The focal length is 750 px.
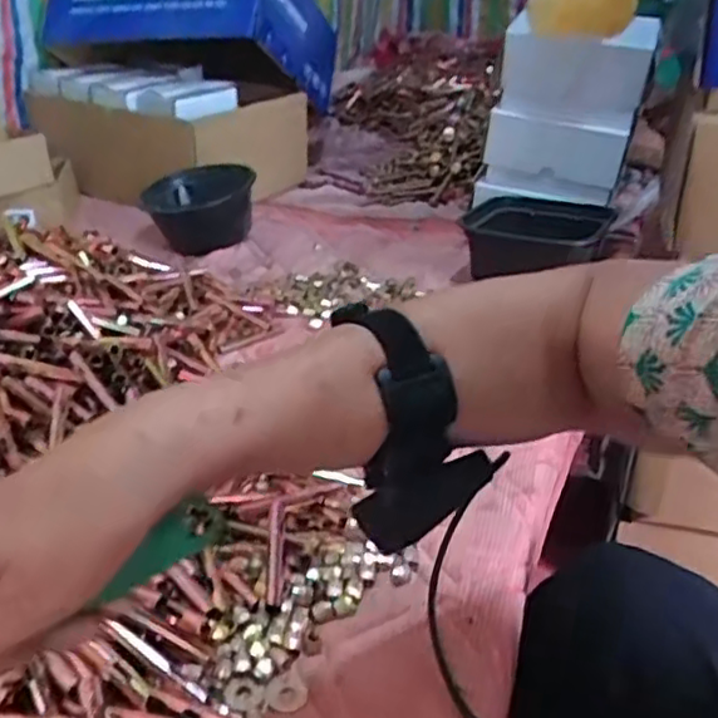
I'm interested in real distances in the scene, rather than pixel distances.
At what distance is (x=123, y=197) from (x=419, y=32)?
66.61 inches

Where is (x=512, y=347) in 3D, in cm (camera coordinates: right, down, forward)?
(7.4, -0.6, 36.2)

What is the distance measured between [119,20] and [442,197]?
0.57 metres

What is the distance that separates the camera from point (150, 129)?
3.610ft

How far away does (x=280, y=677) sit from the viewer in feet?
1.51

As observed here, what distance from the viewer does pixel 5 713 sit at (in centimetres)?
39.0

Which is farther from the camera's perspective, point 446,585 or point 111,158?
point 111,158

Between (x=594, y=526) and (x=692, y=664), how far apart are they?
523 millimetres

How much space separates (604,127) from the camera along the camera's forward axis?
90.1cm

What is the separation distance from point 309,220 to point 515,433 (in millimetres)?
801

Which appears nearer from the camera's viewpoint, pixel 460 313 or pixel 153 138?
pixel 460 313

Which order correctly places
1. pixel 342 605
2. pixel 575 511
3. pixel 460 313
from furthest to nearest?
1. pixel 575 511
2. pixel 342 605
3. pixel 460 313

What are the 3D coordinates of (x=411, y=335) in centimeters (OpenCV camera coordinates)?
(2.4, -1.1, 35.0)

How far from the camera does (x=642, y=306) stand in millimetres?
332

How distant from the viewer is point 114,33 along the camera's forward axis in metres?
1.17

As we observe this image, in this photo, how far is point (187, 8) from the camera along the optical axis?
108.4 centimetres

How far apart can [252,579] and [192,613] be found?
0.232 feet

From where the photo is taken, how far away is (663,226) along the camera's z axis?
0.89 meters

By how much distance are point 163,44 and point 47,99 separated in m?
0.20

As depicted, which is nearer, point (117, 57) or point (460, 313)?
point (460, 313)

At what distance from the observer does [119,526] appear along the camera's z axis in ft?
0.87

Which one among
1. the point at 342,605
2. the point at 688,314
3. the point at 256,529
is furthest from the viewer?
the point at 256,529

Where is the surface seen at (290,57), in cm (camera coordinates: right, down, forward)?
(-10.5, -46.3, 114.6)
